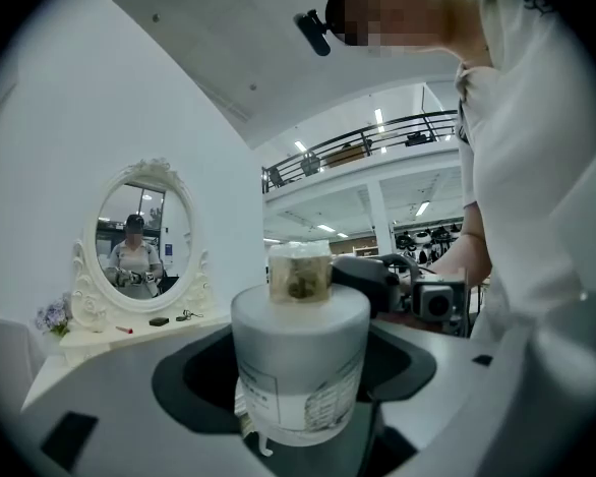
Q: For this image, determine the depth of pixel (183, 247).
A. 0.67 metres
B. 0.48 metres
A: A
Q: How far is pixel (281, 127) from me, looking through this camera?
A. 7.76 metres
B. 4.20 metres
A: B
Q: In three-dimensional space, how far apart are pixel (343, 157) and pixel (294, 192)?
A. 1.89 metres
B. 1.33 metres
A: B
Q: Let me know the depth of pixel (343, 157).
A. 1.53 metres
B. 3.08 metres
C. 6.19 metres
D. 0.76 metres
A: B
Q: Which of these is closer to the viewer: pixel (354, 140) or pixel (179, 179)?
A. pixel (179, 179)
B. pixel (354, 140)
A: A
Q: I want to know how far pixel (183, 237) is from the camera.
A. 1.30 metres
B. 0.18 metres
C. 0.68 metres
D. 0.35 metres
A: C
